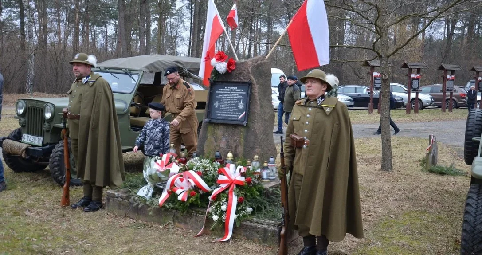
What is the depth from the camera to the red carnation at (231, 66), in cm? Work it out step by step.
Edge pixels: (230, 57), (230, 72)
True size across the line of sight ≈ 18.8 cm
Size in the image = 72 - 57 = 15 px
Focal length ≈ 460 px
Distance = focal length · true size / size in the image = 460 · 18.8 / 15 = 576.5 cm
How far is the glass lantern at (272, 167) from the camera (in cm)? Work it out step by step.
Edge pixels: (271, 156), (273, 179)
True size across the line of sight ≈ 28.0 cm
Size in the image = √((273 - 271)² + (179 - 156)²) = 23 px
Distance = focal length · true size / size in the image = 460 · 28.0 / 23 = 560.0 cm
